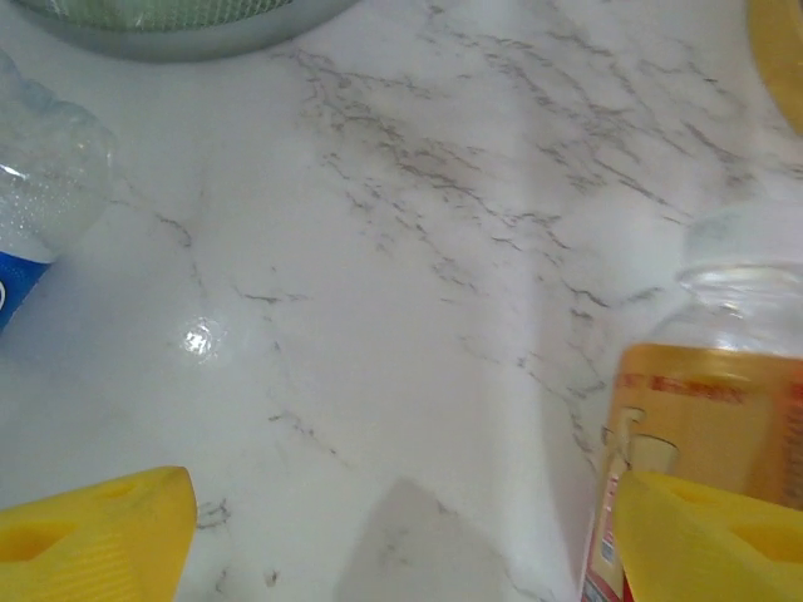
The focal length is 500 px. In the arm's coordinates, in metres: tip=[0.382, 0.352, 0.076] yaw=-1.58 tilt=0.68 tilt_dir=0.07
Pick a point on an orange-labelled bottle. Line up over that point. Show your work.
Orange-labelled bottle: at (713, 408)
Where the gripper would land: (418, 470)
Gap right in the image ~ 0.066 m
Gap up in the image ~ 0.016 m
Image right, in the arm's axes = (cos(yaw), sin(yaw)) = (cos(-1.58), sin(-1.58)) = (-0.009, -1.000)
Image up, in the arm's axes = (-sin(yaw), cos(yaw)) = (1.000, -0.009)
Move = gap right * image right + gap up * image up = 0.066 * (-0.009, -1.000) + 0.016 * (1.000, -0.009) = (0.015, -0.066) m
New position = tip + move = (0.382, 0.352) + (0.015, -0.066) = (0.397, 0.286) m
Distance to move = sqrt(0.015**2 + (-0.066)**2) = 0.068 m
Lined up before the move (within 0.02 m)? 0.068 >= 0.02, so no
